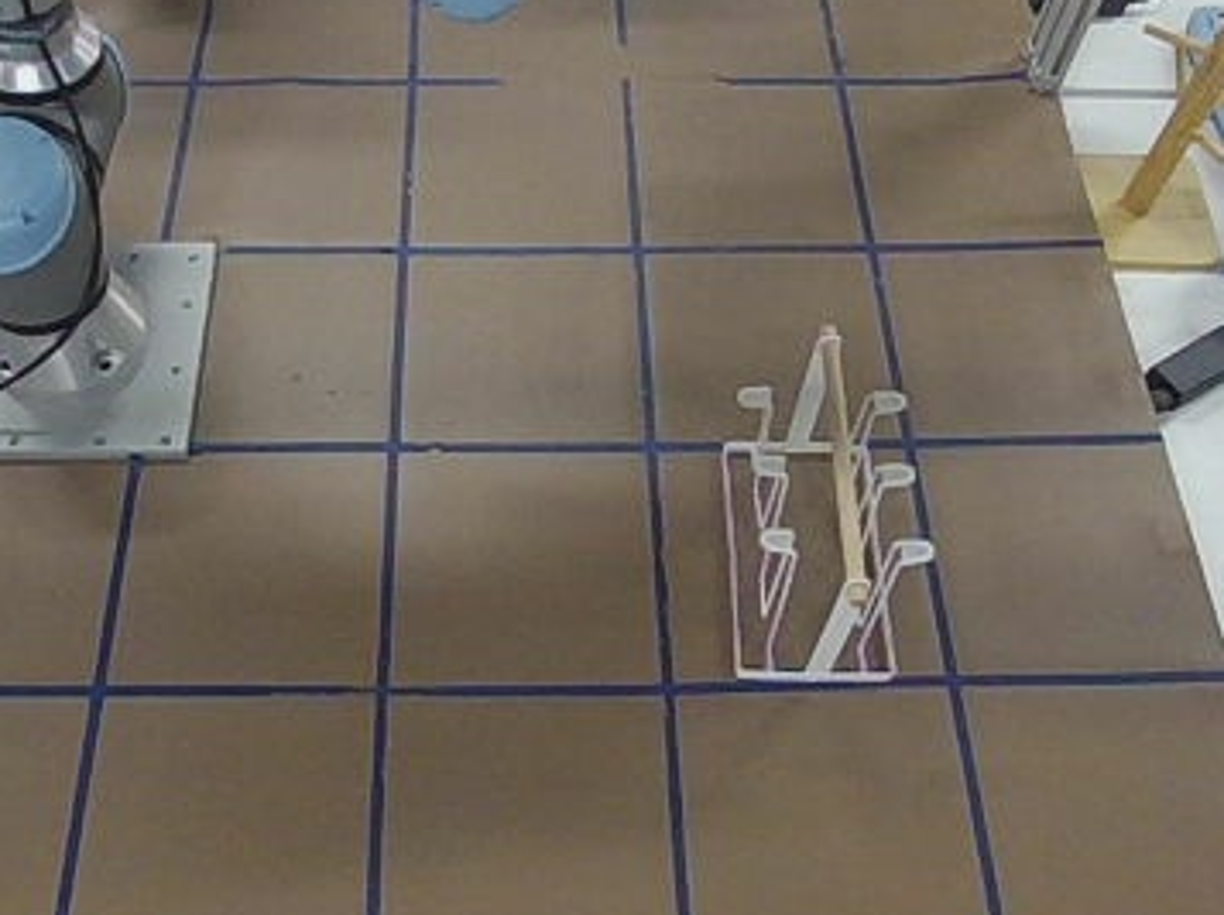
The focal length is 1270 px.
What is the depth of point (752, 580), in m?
1.104
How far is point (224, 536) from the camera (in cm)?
113.8
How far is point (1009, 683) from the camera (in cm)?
105.8
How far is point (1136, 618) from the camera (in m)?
1.085
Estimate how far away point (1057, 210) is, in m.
1.315
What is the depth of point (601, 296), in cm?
126.5
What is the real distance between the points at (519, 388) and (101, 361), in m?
0.392
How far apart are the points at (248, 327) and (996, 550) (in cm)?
73.5
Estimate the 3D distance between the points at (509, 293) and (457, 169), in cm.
17.9
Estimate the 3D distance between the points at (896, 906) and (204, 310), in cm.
83.4
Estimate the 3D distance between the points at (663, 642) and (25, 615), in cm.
55.1
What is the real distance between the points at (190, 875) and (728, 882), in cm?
41.9
